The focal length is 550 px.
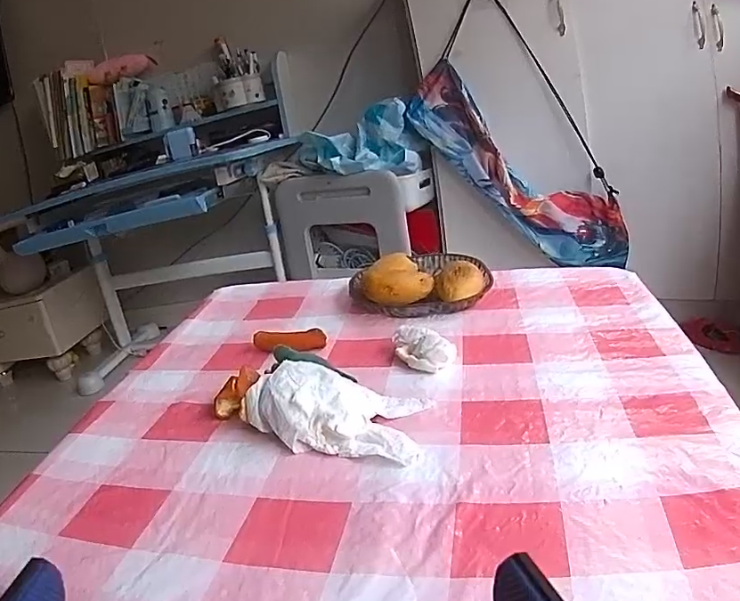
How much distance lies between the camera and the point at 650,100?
1215mm

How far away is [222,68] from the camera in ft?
4.84

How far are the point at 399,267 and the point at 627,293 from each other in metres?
0.24

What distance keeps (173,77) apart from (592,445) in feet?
5.40

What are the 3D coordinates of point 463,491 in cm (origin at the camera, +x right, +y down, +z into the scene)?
(5.3, 10.0, 28.0)

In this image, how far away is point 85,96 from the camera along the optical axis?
144.5 centimetres

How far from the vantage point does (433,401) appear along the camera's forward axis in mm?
372

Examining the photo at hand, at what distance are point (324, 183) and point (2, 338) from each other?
1.17 metres

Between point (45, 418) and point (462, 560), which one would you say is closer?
point (462, 560)

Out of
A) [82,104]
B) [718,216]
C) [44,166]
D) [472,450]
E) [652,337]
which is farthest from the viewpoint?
[44,166]

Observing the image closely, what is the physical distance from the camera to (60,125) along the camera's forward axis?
1445mm

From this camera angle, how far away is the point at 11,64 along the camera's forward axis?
5.143ft

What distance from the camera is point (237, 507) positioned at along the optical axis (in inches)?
11.17

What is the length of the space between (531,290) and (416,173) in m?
0.83

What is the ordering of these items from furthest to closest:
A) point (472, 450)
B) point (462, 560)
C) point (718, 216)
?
point (718, 216) → point (472, 450) → point (462, 560)

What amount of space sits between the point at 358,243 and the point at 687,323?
3.141 ft

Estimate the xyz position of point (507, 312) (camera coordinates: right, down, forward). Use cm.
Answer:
(13.0, 0.7, 51.1)

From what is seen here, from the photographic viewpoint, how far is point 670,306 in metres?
1.39

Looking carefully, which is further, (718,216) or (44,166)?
(44,166)

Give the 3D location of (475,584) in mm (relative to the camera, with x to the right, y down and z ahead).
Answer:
(50, 121, 215)

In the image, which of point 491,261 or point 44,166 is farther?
point 44,166

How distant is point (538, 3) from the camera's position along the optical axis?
1168 millimetres

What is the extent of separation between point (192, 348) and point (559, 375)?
33.6 centimetres
